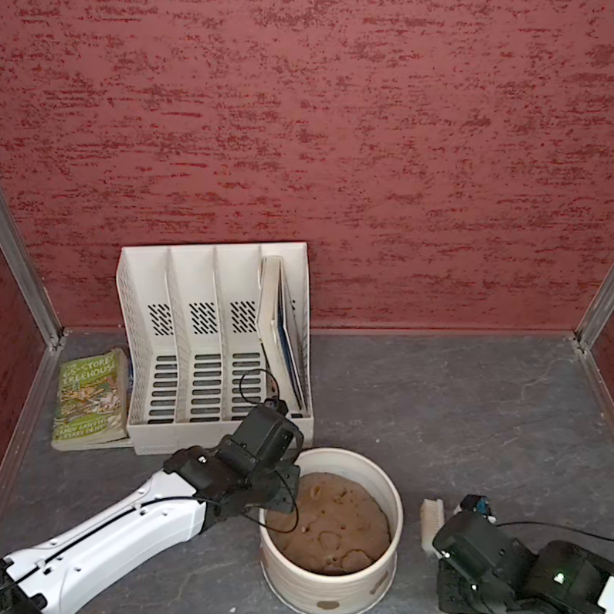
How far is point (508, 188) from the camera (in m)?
0.998
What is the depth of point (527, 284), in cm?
117.6
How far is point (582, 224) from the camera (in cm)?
106.4
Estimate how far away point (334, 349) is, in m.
1.218
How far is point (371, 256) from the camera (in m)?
1.121
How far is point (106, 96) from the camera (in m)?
0.877
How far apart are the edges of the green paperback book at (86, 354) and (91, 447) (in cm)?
21.4
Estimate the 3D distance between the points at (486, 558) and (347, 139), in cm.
68.9
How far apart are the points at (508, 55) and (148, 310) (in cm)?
74.6
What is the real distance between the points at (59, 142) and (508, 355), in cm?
96.0
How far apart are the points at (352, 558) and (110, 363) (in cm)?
62.7
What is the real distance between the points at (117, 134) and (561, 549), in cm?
88.7
